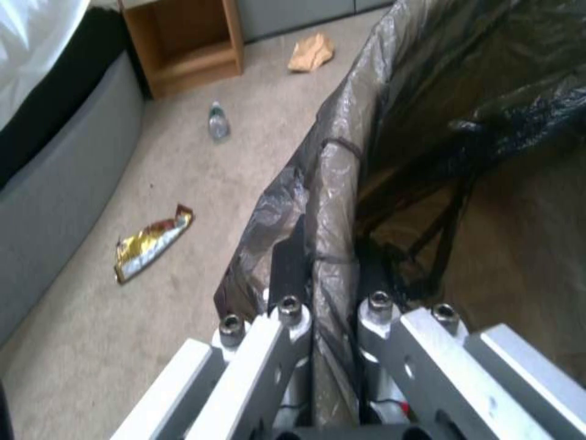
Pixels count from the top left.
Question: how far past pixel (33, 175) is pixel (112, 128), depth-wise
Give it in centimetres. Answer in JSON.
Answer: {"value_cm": 24.7}

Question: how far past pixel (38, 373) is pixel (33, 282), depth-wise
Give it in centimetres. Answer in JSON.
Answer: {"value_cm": 9.8}

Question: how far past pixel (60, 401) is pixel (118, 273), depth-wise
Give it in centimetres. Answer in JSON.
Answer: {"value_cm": 12.8}

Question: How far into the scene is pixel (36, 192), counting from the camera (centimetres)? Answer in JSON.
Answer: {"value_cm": 67.6}

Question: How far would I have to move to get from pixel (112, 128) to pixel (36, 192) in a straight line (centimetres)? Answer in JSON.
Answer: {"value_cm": 29.4}

